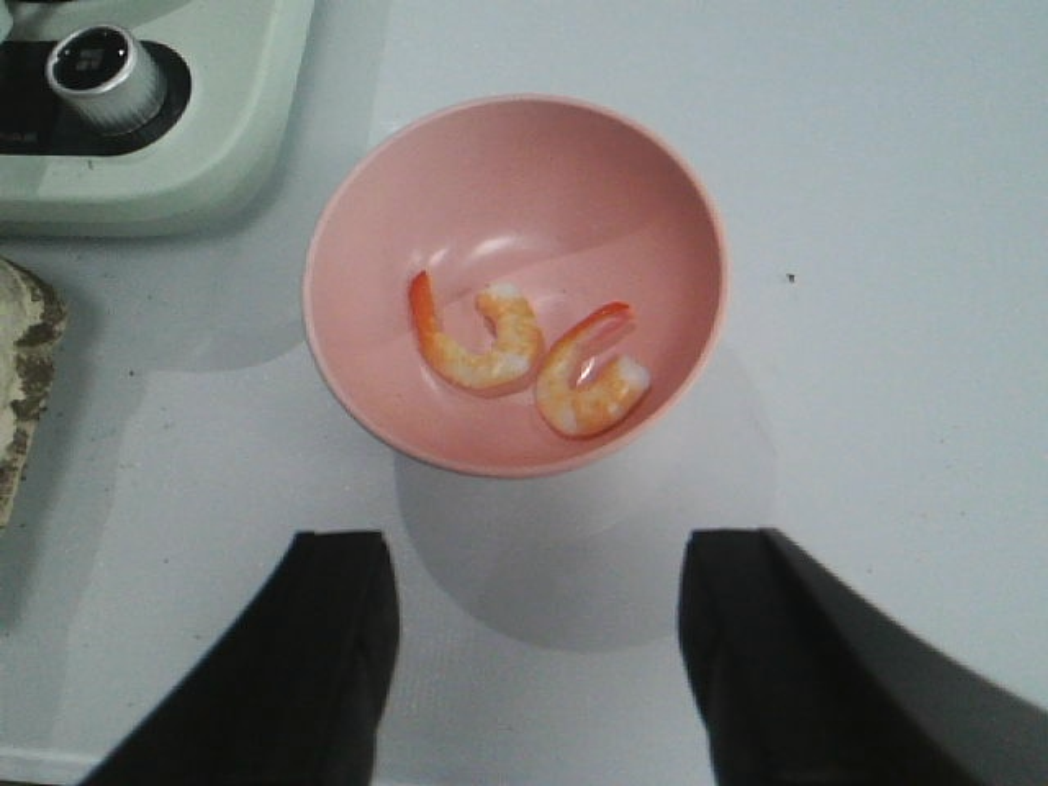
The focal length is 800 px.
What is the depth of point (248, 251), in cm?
33.7
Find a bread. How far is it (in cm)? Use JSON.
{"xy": [30, 307], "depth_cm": 28.8}
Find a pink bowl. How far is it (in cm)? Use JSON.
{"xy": [547, 195], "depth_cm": 30.7}
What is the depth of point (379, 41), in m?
0.374
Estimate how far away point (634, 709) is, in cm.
26.0
